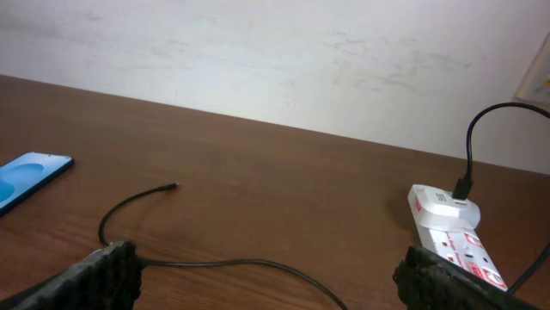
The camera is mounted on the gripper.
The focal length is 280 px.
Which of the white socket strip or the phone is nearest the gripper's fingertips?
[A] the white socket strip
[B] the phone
A
